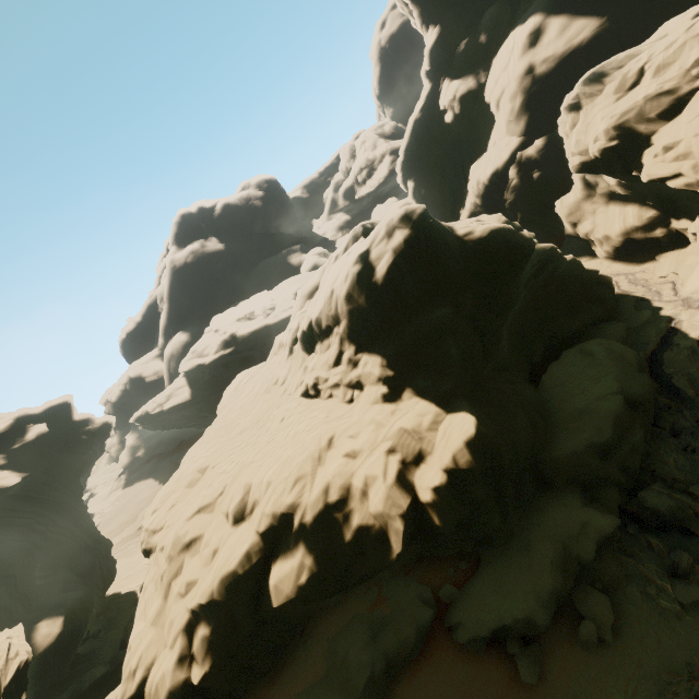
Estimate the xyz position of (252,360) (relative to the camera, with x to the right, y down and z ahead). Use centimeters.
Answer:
(-1392, 165, 5034)

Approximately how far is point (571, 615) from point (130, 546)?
197 ft

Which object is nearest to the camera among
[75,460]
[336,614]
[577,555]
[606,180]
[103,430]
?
[577,555]

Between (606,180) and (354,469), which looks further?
(606,180)

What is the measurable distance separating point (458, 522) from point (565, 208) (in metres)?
26.1

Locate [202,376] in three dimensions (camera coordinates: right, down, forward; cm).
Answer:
(-2077, 378, 4941)

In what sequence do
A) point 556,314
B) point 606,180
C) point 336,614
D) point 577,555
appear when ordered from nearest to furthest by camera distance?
point 577,555 → point 336,614 → point 556,314 → point 606,180

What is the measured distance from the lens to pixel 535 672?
27.6 ft

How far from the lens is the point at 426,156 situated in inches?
1596

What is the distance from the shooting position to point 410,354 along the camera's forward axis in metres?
12.2

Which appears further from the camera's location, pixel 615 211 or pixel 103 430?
pixel 103 430

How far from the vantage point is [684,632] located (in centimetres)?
778

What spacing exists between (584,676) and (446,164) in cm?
4241

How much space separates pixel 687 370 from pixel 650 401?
2.97 meters

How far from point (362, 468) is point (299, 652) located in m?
6.76

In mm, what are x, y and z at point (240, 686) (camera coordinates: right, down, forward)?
(-3496, 10838, 11242)

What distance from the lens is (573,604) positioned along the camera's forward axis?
908 centimetres

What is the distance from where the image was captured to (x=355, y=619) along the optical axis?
11.0m

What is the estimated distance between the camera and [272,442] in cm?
1412

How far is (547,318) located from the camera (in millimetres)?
17625

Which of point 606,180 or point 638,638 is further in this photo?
point 606,180

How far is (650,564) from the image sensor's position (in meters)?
9.05

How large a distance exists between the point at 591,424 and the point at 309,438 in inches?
374
